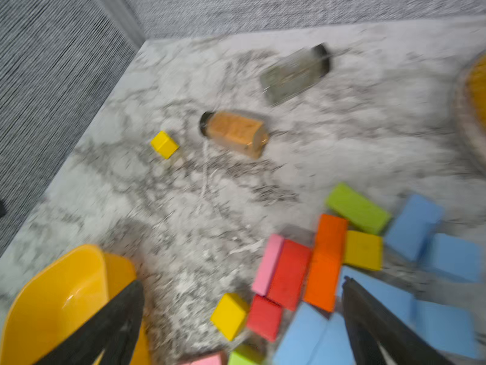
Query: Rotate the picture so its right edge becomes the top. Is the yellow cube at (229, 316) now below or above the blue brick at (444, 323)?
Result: Below.
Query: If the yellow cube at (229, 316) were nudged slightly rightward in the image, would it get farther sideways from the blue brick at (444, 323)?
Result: No.
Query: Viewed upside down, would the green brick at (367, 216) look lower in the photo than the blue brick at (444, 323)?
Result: Yes.
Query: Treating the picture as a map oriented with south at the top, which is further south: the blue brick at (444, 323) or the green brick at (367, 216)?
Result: The green brick.
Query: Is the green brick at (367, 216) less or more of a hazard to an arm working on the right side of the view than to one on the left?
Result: More.
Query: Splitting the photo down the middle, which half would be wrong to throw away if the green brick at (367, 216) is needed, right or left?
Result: Right.
